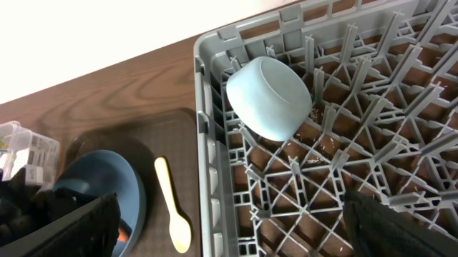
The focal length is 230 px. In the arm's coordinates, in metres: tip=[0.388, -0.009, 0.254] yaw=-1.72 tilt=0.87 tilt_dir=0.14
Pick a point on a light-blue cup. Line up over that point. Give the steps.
Light-blue cup: at (269, 97)
Where the gripper would land: (286, 221)
Error right in the image ≈ -0.001 m
Error up in the image ≈ 0.138 m
Image right, in the arm's axes = (cos(yaw), sin(yaw)) = (cos(-1.72), sin(-1.72)) = (-0.149, -0.989)
Image up, in the arm's axes = (-sin(yaw), cos(yaw)) = (0.989, -0.149)
Move = error right × image right + error up × image up = -0.001 × (-0.149, -0.989) + 0.138 × (0.989, -0.149) = (0.137, -0.020) m
Target = tip + move = (0.388, -0.009) + (0.137, -0.020) = (0.525, -0.029) m
Distance to move = √(0.137² + (-0.020)²) = 0.138 m
Lined up before moving (within 0.02 m)? 0.138 ≥ 0.02, so no
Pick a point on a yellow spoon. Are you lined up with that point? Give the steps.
Yellow spoon: at (179, 227)
Where the gripper would land: (286, 221)
Error right in the image ≈ -0.162 m
Error up in the image ≈ -0.010 m
Image right, in the arm's axes = (cos(yaw), sin(yaw)) = (cos(-1.72), sin(-1.72)) = (-0.149, -0.989)
Image up, in the arm's axes = (-sin(yaw), cos(yaw)) = (0.989, -0.149)
Move = error right × image right + error up × image up = -0.162 × (-0.149, -0.989) + (-0.010) × (0.989, -0.149) = (0.014, 0.162) m
Target = tip + move = (0.388, -0.009) + (0.014, 0.162) = (0.402, 0.153) m
Distance to move = √(0.014² + 0.162²) = 0.163 m
Lined up (within 0.02 m)? 0.163 ≥ 0.02, so no
